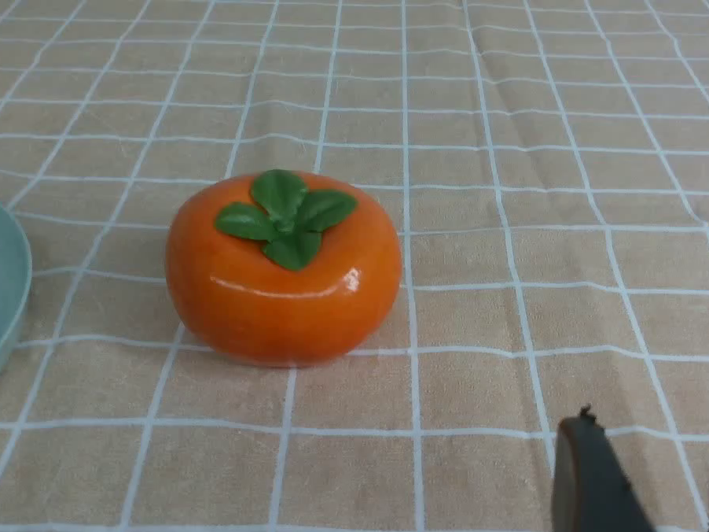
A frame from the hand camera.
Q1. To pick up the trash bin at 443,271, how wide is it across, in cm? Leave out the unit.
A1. No trash bin in this image.

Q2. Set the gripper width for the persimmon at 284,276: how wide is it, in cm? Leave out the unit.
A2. 8.6

